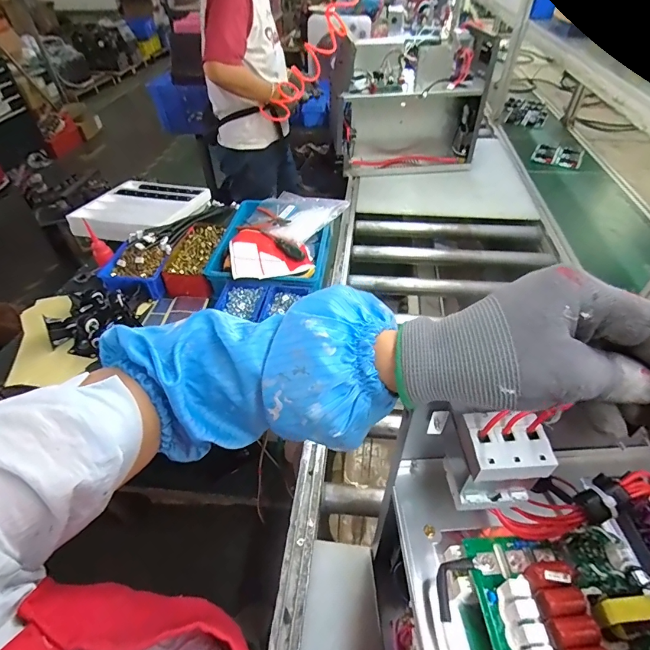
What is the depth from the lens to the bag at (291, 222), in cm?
114.5
